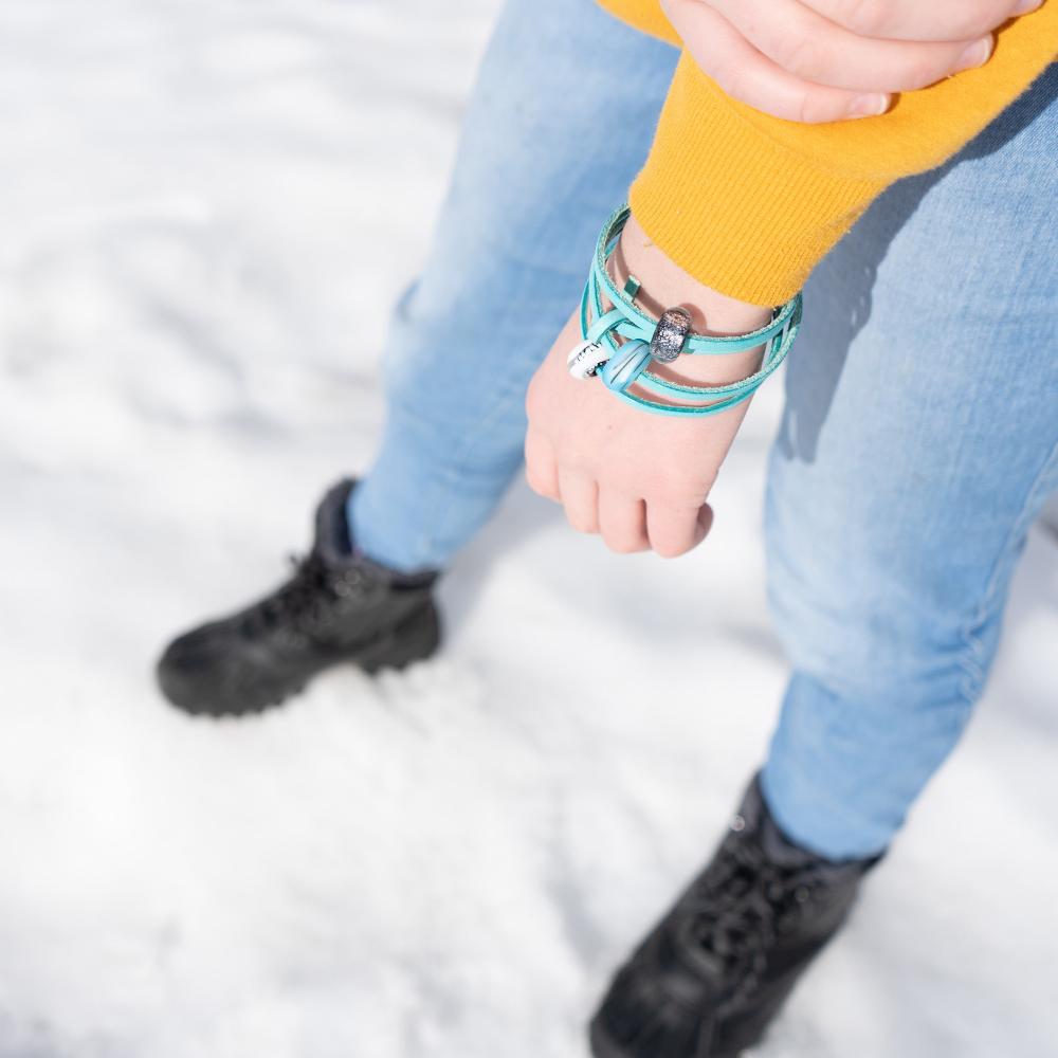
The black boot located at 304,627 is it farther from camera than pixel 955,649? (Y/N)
Y
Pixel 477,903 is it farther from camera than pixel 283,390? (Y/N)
N
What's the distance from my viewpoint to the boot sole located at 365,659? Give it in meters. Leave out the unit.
1.5
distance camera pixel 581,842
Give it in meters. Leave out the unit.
1.5
